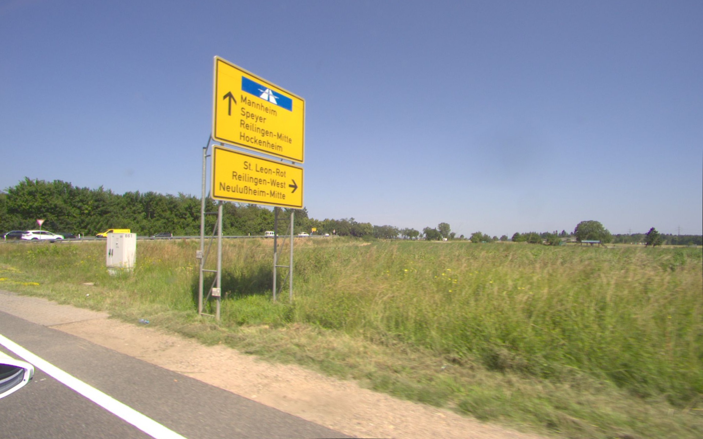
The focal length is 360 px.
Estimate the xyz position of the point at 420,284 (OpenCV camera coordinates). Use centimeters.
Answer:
(138, 112, 723)

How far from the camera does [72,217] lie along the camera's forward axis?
65.3 m

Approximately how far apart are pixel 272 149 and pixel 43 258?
1744 centimetres

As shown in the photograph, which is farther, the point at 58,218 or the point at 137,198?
the point at 137,198

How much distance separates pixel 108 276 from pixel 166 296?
5120 mm

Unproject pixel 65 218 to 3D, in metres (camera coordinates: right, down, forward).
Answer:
(-51.35, -1.25, 64.37)

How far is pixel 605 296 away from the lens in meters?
5.25

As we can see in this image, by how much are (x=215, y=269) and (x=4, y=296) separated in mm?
4526

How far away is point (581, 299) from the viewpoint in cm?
528

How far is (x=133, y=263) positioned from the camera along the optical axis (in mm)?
11604

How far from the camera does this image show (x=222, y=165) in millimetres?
6216

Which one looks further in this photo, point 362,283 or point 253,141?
point 362,283

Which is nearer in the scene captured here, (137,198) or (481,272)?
(481,272)

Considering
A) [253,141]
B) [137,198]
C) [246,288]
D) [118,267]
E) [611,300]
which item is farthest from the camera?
[137,198]

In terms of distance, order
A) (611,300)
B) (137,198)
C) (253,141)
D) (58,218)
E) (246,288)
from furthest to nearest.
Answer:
(137,198), (58,218), (246,288), (253,141), (611,300)

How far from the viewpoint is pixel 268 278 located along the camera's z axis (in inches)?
363

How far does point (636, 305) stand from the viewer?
200 inches

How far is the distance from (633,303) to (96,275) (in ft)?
46.1

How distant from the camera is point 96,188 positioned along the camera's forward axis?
71.7 m

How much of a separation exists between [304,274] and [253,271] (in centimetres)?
129

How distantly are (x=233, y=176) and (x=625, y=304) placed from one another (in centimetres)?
642

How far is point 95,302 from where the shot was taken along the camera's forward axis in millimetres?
7300

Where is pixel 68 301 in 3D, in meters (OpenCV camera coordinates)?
(-5.96, 1.53, 7.55)
